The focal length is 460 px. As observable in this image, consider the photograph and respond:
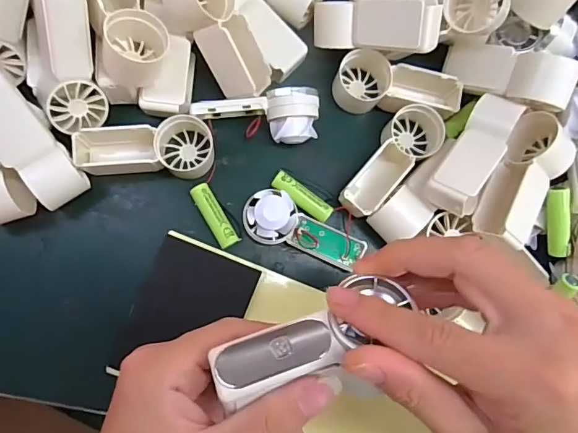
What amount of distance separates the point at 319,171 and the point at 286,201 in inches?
2.16

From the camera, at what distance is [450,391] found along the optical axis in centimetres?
18.7

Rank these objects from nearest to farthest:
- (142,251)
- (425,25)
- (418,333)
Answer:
(418,333)
(425,25)
(142,251)

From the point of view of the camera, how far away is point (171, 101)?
33.1 cm

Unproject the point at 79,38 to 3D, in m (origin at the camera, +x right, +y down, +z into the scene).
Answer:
(-0.134, -0.114, 0.292)

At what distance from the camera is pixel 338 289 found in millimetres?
202

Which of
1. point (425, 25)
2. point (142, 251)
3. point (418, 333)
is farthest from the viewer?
point (142, 251)

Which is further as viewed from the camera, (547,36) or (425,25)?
(547,36)

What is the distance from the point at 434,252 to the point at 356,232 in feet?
0.531

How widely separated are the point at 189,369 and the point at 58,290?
17.7 cm

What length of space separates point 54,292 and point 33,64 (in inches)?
6.42

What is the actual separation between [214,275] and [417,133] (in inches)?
7.68

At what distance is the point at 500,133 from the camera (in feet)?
1.025

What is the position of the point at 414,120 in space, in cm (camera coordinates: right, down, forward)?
(10.0, -7.7, 36.4)

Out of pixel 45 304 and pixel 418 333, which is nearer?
pixel 418 333

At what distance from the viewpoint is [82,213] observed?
1.119 feet

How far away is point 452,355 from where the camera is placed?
0.173 meters

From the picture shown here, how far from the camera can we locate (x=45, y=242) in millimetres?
333

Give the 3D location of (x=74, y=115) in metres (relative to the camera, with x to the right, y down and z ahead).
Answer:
(-0.147, -0.069, 0.314)

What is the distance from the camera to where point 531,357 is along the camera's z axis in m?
0.167

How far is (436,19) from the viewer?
309 millimetres

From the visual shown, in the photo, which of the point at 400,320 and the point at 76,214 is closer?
the point at 400,320
